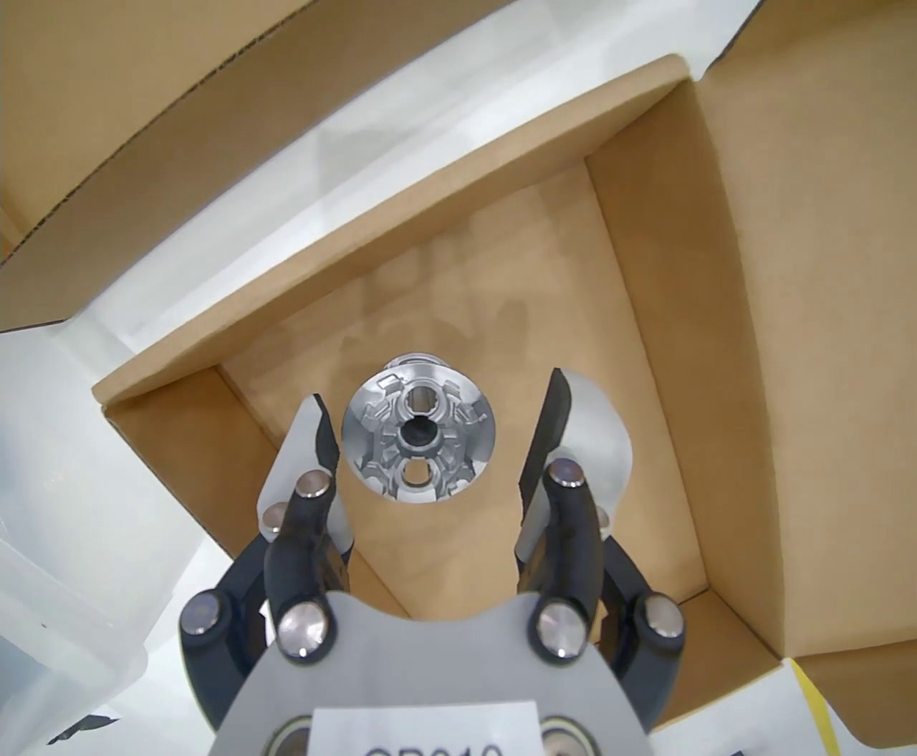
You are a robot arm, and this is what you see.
The round metal hub seen at column 418, row 432 is roughly 0.051 m across.
The estimated distance from the round metal hub seen at column 418, row 432 to the box seen at column 708, row 248 is 0.116 m.
